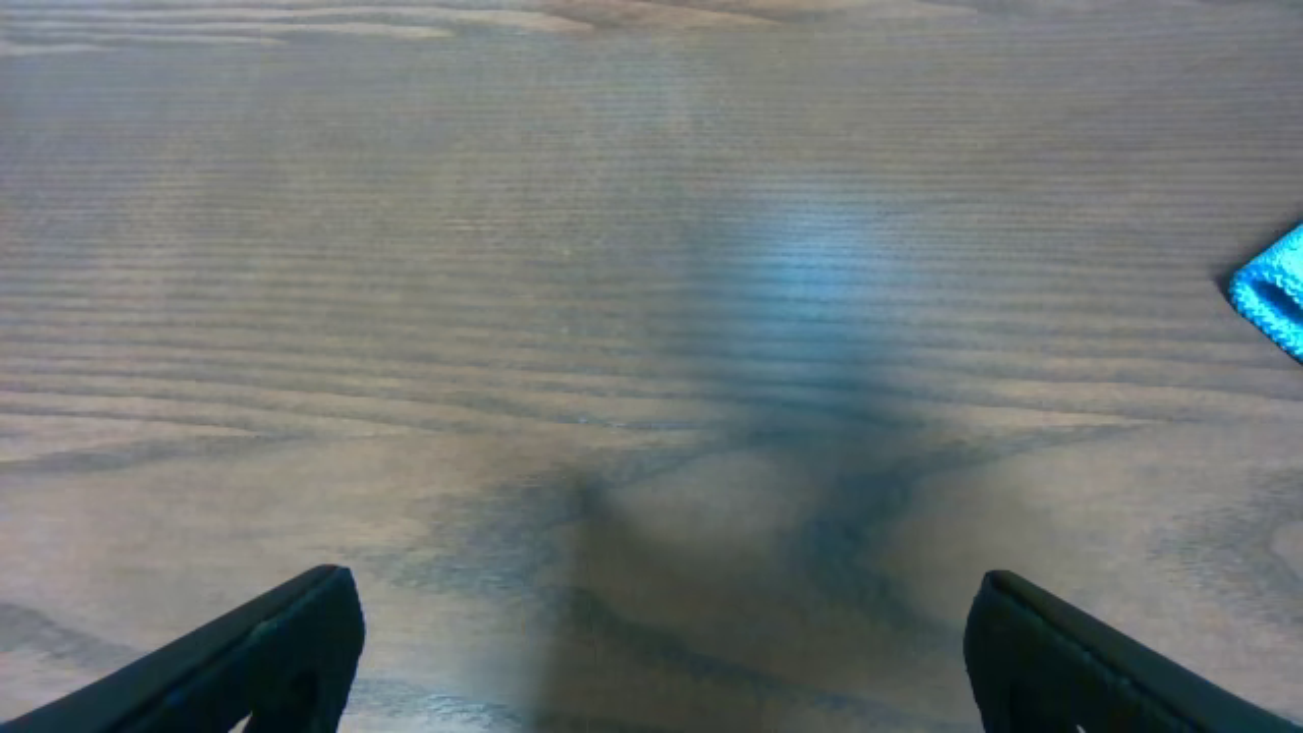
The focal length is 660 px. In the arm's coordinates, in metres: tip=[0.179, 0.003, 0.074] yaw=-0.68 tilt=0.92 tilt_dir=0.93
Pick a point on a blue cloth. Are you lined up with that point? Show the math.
Blue cloth: at (1269, 282)
Spot straight below the gripper: (664, 642)
Gap right in the image: about 0.187 m
Gap up in the image: about 0.104 m
Image right, in the arm's axes = (cos(yaw), sin(yaw)) = (cos(-0.68), sin(-0.68)) = (0.778, -0.629)
Image up, in the arm's axes = (-sin(yaw), cos(yaw)) = (0.629, 0.778)
Move = gap right * image right + gap up * image up = 0.187 * (0.778, -0.629) + 0.104 * (0.629, 0.778) = (0.211, -0.037) m
New position = tip + move = (0.179, 0.003) + (0.211, -0.037) = (0.390, -0.034) m
Distance to move = sqrt(0.211^2 + (-0.037)^2) = 0.214 m
Lined up (within 0.02 m)? 0.214 >= 0.02, so no
